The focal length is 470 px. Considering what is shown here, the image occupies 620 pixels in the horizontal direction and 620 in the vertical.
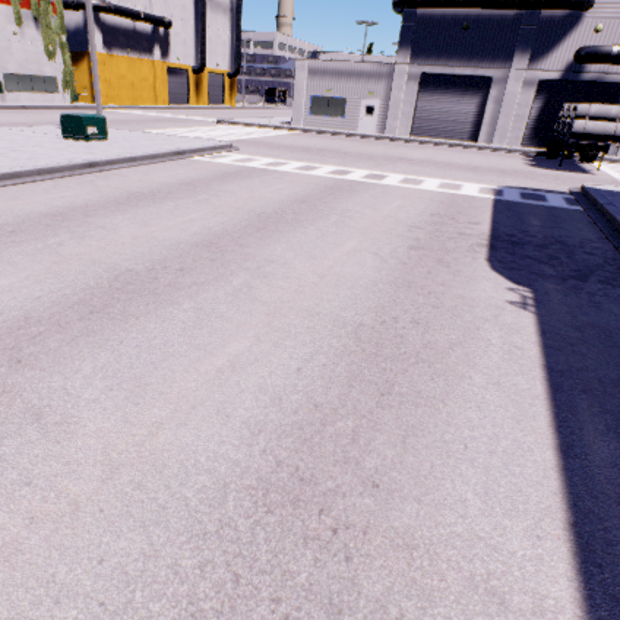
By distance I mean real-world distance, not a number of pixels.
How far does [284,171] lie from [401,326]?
13.1 metres

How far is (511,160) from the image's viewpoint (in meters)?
29.1

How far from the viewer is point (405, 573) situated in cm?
292

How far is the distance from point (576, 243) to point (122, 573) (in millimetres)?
11734

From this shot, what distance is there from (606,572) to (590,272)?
7429 mm

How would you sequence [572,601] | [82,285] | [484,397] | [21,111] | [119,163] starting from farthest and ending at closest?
[21,111], [119,163], [82,285], [484,397], [572,601]

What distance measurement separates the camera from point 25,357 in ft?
15.5

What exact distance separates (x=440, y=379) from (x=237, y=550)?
301 centimetres

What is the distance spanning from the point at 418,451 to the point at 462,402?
1.00 metres

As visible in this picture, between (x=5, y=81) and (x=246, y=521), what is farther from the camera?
(x=5, y=81)

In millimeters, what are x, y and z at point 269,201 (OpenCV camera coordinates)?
(-1139, -2957, 12941)

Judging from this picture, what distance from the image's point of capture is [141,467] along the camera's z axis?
11.5 ft

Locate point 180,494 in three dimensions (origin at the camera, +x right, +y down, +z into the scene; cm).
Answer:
(-95, 135, 329)

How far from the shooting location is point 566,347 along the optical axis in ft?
20.3

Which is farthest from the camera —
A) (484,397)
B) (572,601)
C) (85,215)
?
(85,215)

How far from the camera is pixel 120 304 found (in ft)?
20.0

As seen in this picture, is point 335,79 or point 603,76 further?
point 335,79

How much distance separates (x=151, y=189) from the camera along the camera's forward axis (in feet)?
43.0

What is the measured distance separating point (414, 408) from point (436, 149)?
30.5m

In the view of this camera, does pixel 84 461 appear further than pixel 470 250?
No

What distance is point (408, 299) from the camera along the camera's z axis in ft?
23.7

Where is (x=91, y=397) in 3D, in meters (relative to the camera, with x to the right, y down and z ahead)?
(-2.05, 0.82, 4.22)

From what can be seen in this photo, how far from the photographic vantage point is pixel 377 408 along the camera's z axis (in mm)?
4532
